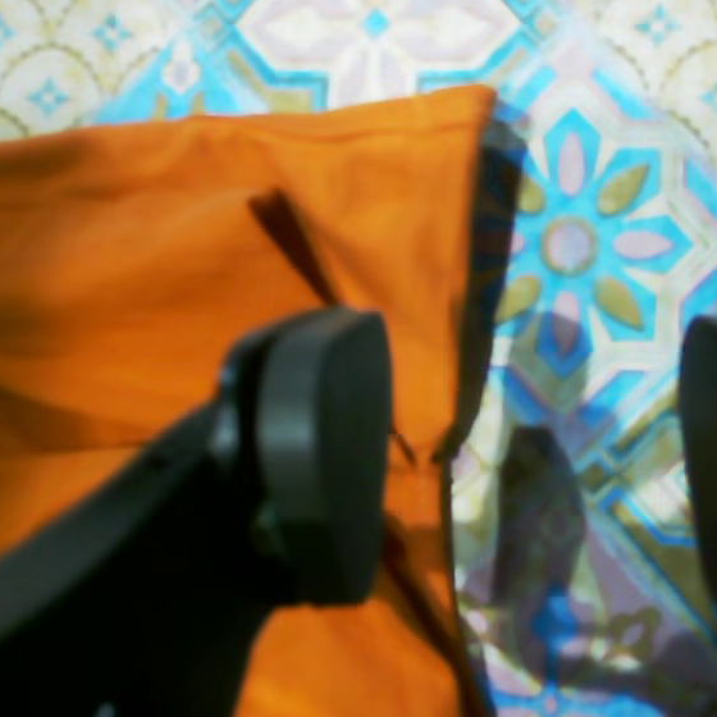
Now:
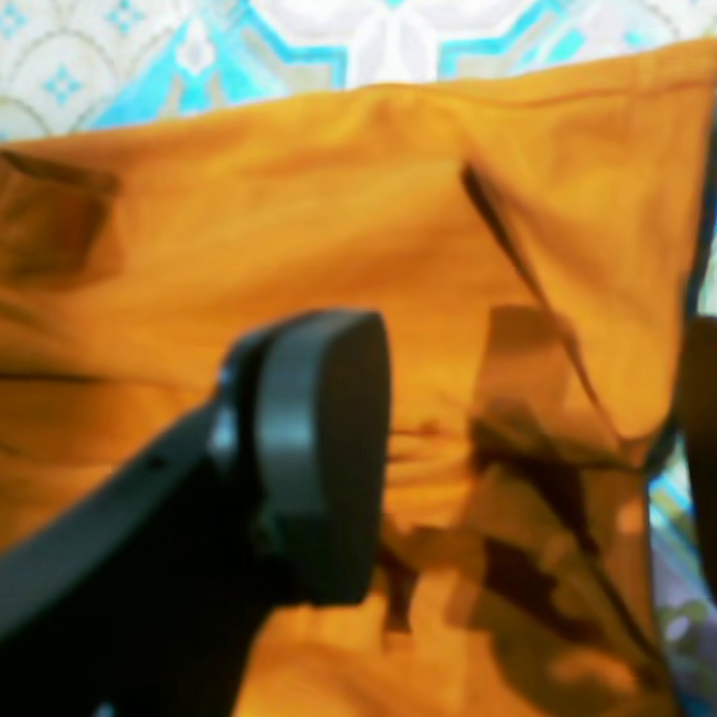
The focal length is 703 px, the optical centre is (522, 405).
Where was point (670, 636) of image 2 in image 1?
[627, 640]
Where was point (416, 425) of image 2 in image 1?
hidden
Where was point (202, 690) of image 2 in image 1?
on the gripper
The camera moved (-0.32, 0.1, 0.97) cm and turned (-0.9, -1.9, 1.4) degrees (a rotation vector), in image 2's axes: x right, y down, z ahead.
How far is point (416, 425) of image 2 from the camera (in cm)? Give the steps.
Same point in image 1: hidden, so can't triangulate
Estimated depth ≈ 17.5 cm
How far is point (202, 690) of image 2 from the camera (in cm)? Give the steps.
Same point in image 1: it moves with the camera, so can't triangulate
Estimated depth ≈ 7.8 cm
